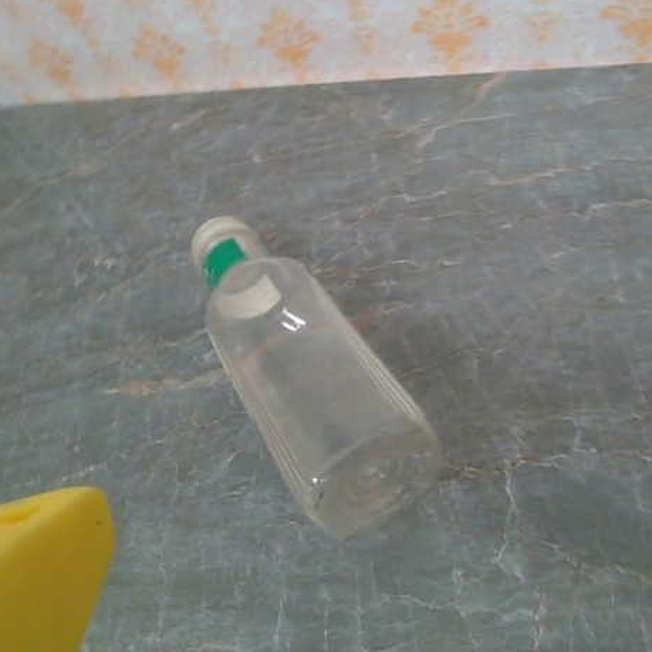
how far from the bottle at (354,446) are the gripper tips right now
Measure in centimetres. Just the number.
Answer:
11.7
